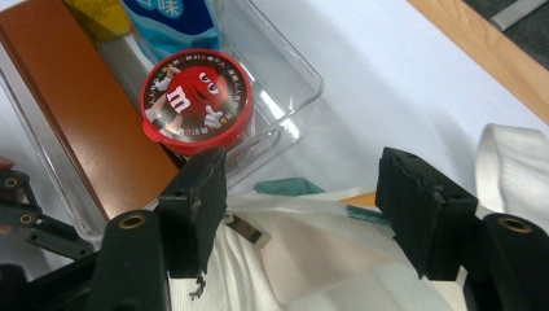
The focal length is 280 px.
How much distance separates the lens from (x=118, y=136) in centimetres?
17.2

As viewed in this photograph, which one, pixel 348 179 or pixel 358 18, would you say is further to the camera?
pixel 358 18

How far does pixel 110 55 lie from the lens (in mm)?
260

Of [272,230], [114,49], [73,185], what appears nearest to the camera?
[272,230]

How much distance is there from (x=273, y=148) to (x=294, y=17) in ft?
0.472

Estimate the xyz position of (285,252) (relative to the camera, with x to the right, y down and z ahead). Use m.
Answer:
(0.006, 0.054, 0.156)

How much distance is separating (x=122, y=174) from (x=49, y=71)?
0.091 meters

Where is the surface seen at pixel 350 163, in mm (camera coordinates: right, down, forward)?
(64, 7, 238)

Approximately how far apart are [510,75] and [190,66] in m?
0.329

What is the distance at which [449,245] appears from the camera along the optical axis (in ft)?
0.231

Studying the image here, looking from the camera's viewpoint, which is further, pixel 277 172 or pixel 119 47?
pixel 119 47

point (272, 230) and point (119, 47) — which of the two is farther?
point (119, 47)

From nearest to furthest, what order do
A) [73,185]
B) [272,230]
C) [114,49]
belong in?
[272,230] → [73,185] → [114,49]

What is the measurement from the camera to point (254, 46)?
0.272 metres

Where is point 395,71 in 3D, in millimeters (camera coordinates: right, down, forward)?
(117, -80, 270)

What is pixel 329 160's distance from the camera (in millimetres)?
238

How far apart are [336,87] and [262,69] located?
2.79 inches

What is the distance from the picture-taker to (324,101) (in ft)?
0.840

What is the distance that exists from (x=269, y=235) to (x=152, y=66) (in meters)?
0.196

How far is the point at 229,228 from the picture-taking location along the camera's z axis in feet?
0.488

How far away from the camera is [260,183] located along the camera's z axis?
0.225 meters

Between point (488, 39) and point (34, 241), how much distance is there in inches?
17.60

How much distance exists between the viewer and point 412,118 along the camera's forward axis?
254 mm
